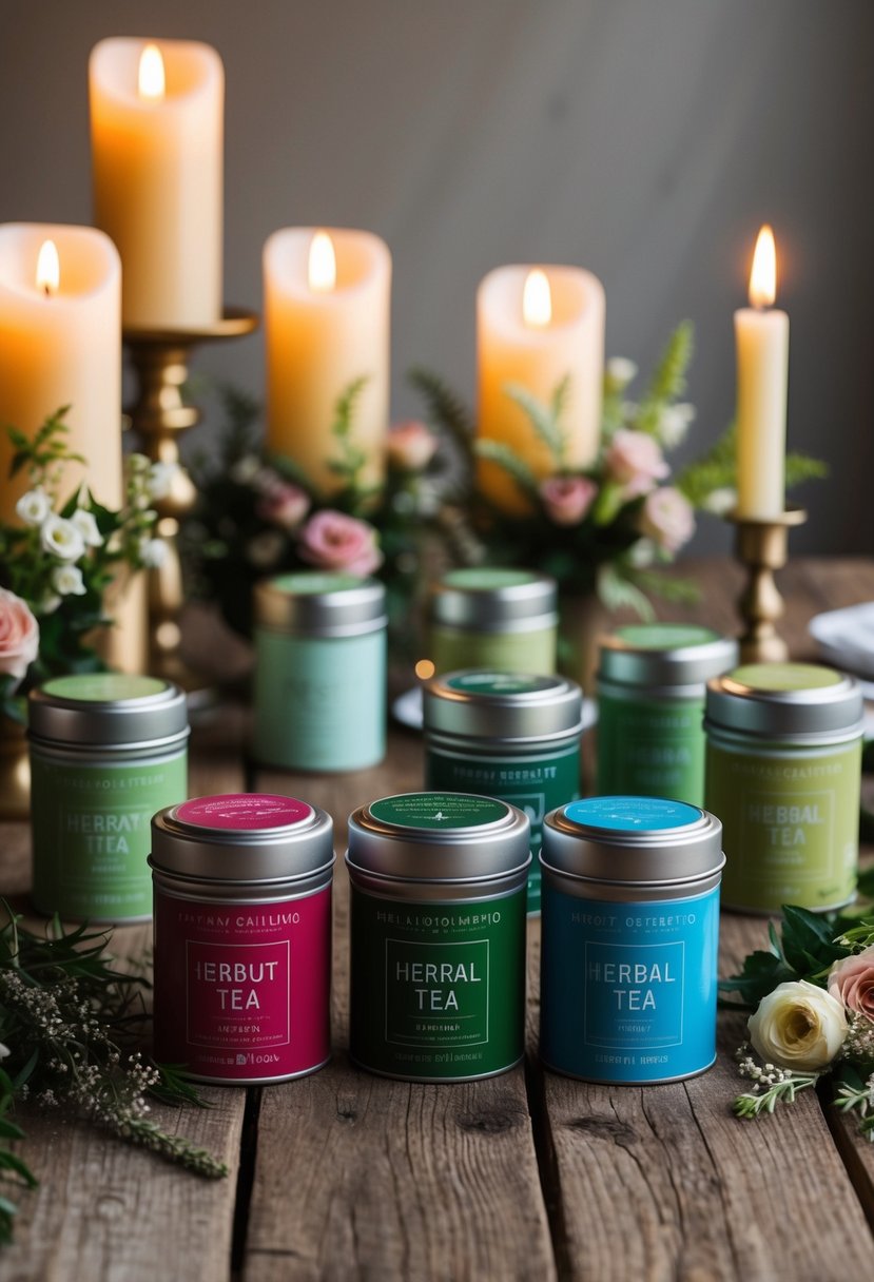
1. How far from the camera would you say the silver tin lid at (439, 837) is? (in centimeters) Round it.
Approximately 87 cm.
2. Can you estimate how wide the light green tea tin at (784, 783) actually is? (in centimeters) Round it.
I'd say 6 cm.
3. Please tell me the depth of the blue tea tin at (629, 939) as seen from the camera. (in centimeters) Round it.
That's 87 cm.
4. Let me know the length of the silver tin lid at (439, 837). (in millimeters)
60 mm.
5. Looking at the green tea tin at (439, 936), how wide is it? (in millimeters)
Probably around 57 mm.
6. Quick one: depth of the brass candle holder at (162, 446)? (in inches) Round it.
Roughly 51 in.
